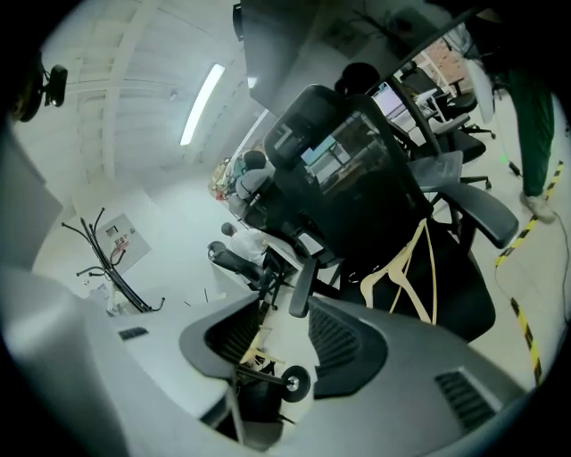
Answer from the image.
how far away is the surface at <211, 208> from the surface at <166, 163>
~4.4 ft

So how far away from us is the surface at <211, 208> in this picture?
~7.2 ft

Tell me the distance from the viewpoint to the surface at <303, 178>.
~1.8 ft

